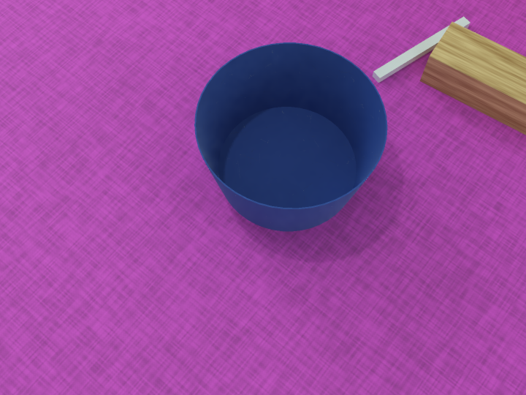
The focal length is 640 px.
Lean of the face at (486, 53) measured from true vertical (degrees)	90 degrees
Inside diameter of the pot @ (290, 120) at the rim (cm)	18.5cm
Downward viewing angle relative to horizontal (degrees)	66 degrees
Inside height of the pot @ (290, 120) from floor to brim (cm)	9.5cm
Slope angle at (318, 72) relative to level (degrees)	81 degrees
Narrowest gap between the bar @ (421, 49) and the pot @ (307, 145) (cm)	7.6cm
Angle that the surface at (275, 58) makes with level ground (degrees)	81 degrees
